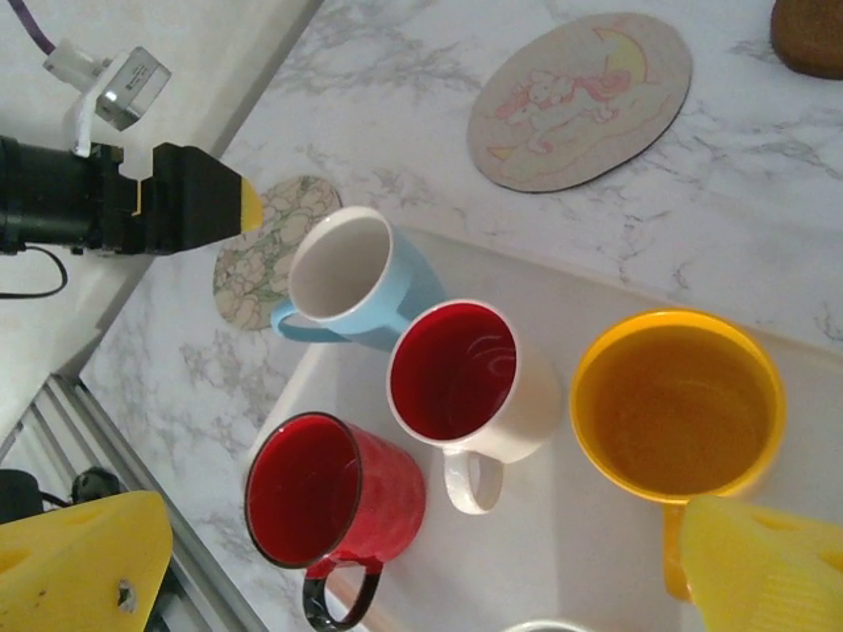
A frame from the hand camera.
Question: Is a rightward sweep from the image centre the one that risks meeting the tray at (x=569, y=545)?
Answer: yes

Question: Relative to the red-lined cup at (x=335, y=494), which way, left or right in the camera view, is the gripper's sideways misalignment?
Answer: right

Question: As the wrist camera sees it, which direction, left or right, brings the gripper toward contact with the red-lined cup at (x=335, y=494)?
Answer: left

